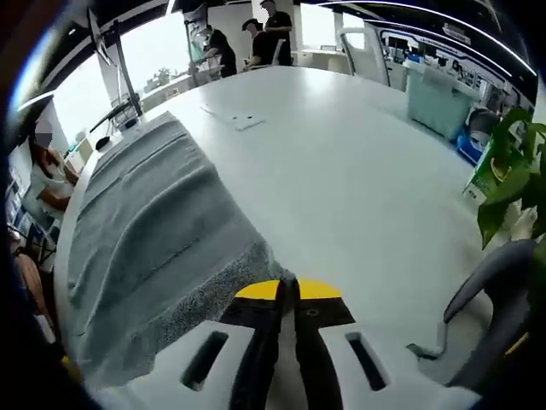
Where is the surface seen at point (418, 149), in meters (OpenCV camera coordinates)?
(0.217, -0.078, 0.223)

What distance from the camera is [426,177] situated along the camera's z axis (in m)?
0.182

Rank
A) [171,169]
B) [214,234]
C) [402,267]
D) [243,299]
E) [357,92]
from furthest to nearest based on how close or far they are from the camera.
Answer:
[357,92] → [171,169] → [214,234] → [402,267] → [243,299]

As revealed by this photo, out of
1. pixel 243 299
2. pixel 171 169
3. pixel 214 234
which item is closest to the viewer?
pixel 243 299

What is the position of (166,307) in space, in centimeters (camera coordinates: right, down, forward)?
(-9.7, 9.1, 10.7)

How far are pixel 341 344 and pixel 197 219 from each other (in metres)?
0.164

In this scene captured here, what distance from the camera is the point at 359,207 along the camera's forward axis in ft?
0.534

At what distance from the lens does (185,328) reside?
98 millimetres

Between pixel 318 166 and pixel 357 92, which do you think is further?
pixel 357 92

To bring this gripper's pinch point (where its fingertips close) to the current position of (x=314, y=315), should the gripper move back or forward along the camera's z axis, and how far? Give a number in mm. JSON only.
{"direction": "back", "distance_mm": 59}

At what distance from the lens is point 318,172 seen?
0.660 ft

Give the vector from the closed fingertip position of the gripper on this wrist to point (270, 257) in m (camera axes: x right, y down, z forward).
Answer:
(-0.021, -0.010, 0.008)

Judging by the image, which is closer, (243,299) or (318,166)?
(243,299)

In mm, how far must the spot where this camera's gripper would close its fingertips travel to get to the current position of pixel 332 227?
50

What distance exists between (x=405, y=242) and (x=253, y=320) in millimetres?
140

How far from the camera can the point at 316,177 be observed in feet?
0.643

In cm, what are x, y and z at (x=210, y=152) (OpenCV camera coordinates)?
(-11.0, -7.0, 25.4)

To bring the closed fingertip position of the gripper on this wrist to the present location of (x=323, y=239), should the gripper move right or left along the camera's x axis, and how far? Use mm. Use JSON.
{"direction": "right", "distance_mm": 23}

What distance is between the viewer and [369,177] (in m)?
0.189

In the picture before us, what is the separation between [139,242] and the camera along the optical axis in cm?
14.8

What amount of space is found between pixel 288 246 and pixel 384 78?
2.879 ft

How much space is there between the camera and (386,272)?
4.62 inches

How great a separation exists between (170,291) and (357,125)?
1.117 ft

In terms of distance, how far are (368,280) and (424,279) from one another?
54 millimetres

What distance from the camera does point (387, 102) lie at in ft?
1.209

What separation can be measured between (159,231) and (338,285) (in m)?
0.179

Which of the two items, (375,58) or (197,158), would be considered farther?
(375,58)
